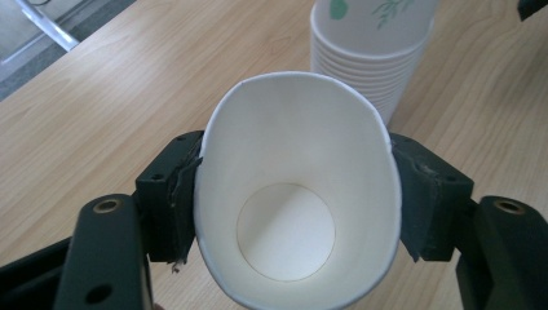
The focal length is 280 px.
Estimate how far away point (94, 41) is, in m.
0.343
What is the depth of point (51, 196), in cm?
25.4
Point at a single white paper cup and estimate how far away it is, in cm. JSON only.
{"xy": [297, 194], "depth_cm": 15.9}
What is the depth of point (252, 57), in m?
0.302
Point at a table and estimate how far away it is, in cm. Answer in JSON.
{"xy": [96, 110], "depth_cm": 29.3}
